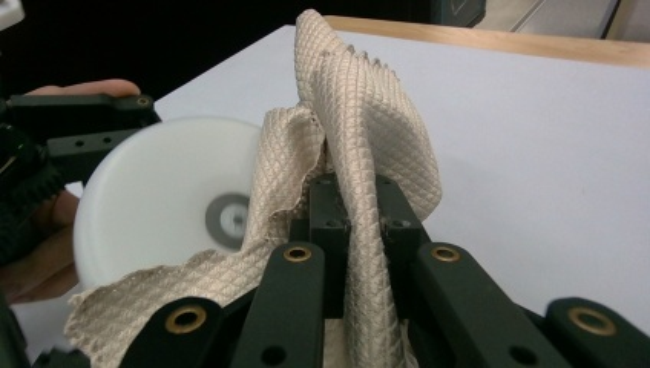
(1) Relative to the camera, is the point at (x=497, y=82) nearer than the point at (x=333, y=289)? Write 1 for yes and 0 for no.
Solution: 0
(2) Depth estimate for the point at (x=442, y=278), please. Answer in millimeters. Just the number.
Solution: 63
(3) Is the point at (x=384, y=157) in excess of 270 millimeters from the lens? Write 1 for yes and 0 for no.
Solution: 0
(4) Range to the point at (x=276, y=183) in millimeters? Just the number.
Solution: 102
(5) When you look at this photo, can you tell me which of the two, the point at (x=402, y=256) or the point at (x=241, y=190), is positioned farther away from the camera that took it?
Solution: point at (x=241, y=190)
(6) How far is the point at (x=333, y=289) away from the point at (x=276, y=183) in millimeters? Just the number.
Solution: 38
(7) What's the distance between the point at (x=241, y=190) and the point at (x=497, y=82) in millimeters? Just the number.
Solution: 309
